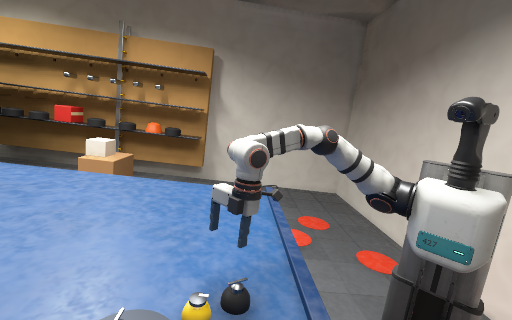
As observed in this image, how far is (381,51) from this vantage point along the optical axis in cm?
420.7

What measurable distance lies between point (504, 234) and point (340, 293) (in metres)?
1.380

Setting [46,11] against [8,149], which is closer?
[46,11]

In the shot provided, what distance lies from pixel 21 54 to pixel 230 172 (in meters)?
4.099

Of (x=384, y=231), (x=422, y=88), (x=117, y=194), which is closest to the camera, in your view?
(x=117, y=194)

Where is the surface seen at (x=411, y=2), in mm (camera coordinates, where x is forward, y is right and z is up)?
(3560, 2186, 2214)

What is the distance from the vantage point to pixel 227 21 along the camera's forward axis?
4.664 m

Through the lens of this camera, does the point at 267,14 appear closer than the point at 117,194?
No

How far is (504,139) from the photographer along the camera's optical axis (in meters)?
2.103

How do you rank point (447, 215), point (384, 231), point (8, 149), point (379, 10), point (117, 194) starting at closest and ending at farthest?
point (447, 215), point (117, 194), point (384, 231), point (379, 10), point (8, 149)

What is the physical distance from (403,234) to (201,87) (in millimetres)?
3858

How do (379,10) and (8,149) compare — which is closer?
(379,10)

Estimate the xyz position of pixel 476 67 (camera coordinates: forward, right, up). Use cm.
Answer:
(243.7, 212.1, 89.0)

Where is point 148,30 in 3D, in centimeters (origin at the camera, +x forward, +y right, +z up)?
(461.1, -195.7, 235.8)

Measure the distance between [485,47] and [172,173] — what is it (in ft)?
15.992

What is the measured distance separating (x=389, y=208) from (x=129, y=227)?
0.908 m

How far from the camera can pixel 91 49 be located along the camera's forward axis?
4.335 meters

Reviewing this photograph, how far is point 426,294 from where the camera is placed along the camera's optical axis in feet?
2.722

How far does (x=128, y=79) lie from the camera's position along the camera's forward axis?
14.611 feet

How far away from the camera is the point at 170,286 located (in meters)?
0.677

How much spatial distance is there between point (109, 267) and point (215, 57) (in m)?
4.627

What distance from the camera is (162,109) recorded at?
4575 mm

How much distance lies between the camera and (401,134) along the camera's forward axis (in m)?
3.439
